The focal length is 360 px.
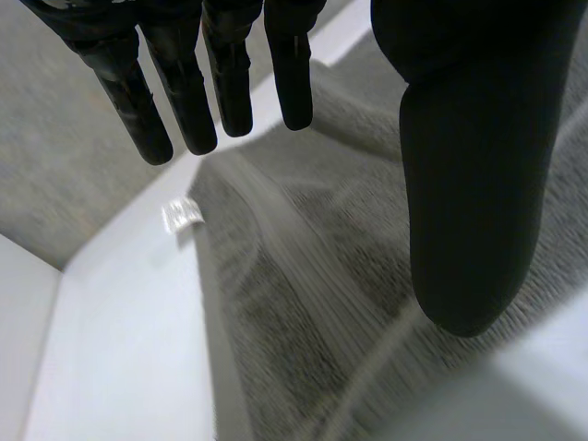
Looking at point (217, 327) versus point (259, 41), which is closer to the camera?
point (217, 327)

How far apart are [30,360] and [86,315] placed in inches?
2.99

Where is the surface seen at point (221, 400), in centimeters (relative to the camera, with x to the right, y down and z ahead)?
(-4.6, 11.5, 22.8)

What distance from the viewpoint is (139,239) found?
50.0 cm

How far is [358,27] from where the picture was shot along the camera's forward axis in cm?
57.0

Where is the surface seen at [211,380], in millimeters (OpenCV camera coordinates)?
(-56, 109, 244)

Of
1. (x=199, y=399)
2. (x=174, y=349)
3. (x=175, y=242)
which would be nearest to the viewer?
(x=199, y=399)

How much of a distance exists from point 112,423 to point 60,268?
1.493 feet

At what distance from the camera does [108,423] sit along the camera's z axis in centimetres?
27.9

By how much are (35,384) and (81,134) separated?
38.0cm

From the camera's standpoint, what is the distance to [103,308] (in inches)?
16.44

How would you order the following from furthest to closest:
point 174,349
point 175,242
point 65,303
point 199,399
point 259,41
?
point 259,41
point 65,303
point 175,242
point 174,349
point 199,399

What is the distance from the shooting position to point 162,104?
621 millimetres

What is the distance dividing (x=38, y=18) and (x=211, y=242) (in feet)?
1.465

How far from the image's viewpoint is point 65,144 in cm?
58.2

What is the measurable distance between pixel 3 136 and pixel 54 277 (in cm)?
23.2

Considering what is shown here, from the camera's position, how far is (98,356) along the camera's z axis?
0.354 m

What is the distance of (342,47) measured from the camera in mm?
551

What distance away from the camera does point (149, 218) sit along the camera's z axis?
0.535 metres

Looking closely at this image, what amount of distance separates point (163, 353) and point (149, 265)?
15.4 cm

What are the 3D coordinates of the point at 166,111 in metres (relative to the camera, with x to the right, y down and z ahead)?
(-0.220, -0.189, 0.626)

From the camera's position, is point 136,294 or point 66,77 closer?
point 136,294

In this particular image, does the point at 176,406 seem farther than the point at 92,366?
No
